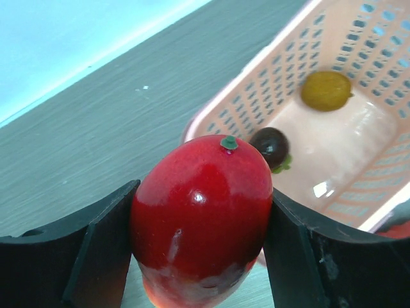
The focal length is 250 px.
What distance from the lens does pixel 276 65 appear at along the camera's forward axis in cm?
30.5

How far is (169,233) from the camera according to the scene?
0.319 ft

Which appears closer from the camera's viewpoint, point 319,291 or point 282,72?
point 319,291

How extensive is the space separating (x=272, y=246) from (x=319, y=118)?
338 millimetres

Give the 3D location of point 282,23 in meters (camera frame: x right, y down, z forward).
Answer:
(0.147, -0.240, 0.450)

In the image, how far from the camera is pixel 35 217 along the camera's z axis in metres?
0.527

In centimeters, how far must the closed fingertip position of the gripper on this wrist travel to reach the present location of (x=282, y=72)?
24.6

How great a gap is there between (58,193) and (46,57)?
11.19 inches

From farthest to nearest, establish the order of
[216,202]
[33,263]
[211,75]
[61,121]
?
1. [61,121]
2. [211,75]
3. [216,202]
4. [33,263]

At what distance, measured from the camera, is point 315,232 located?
0.074 m

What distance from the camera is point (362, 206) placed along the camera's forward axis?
254mm

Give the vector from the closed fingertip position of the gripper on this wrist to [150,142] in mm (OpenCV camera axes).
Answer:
(-96, -45, 333)

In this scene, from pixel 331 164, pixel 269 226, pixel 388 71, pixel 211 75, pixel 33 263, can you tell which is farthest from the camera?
pixel 211 75

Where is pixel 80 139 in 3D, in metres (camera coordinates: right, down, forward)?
(-0.259, -0.037, 0.532)

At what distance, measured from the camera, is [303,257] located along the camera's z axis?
8.0cm

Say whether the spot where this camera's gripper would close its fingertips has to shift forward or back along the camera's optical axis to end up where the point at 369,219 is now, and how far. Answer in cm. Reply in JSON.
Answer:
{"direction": "forward", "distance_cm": 6.4}

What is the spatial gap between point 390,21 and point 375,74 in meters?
0.082

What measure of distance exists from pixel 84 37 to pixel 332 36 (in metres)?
0.460

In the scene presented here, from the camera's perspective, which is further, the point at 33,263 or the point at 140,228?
the point at 140,228

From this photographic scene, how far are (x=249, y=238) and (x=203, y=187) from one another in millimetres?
29

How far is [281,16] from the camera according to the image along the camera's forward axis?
45.4 centimetres

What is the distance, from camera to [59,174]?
530 millimetres

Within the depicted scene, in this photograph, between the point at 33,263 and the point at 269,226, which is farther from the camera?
the point at 269,226

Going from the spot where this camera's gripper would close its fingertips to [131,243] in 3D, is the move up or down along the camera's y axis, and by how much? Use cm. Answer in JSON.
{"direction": "down", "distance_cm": 2.3}

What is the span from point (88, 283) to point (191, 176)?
50 millimetres

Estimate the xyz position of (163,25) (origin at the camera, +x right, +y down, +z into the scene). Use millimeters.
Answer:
(-80, -277, 530)

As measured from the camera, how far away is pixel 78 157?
1.721 feet
